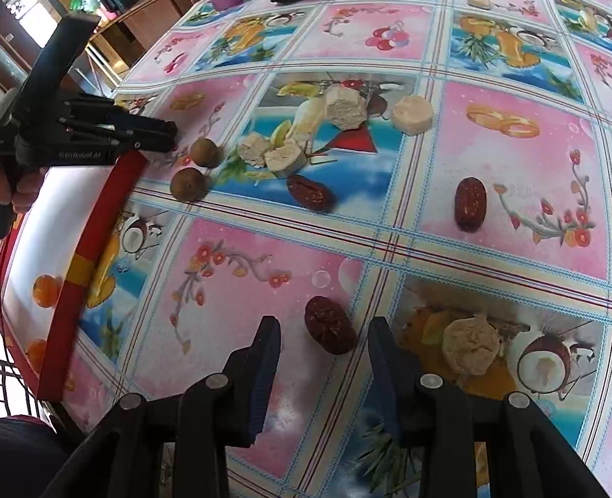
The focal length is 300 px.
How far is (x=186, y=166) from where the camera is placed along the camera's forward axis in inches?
9.01

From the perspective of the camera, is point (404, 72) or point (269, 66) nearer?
point (404, 72)

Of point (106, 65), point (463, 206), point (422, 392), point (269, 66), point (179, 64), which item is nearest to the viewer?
point (422, 392)

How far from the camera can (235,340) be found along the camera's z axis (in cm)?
16.0

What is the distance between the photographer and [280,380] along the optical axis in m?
0.144

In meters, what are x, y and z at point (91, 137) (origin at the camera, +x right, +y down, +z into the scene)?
(-0.162, -0.082, 0.170)

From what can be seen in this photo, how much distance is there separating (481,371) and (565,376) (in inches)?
2.27

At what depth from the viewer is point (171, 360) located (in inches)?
6.57

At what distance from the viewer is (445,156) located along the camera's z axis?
0.161 m

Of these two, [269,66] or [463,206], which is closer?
[463,206]

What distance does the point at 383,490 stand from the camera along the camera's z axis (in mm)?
106

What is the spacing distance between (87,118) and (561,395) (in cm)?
39.3

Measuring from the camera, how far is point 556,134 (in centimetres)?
14.0

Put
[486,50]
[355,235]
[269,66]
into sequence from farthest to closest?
[269,66] → [486,50] → [355,235]

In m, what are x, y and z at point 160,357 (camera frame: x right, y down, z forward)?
(-0.096, 0.070, 0.170)

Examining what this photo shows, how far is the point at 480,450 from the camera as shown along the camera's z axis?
4.02 inches

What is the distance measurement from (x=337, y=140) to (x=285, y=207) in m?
0.057

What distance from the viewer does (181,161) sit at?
23.3 cm

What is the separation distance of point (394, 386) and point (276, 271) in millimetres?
102

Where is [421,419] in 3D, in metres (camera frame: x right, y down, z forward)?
(0.030, 0.046, 0.067)

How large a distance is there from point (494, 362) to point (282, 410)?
4.26 inches

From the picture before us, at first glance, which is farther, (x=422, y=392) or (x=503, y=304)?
(x=503, y=304)

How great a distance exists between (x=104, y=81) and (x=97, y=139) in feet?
7.819
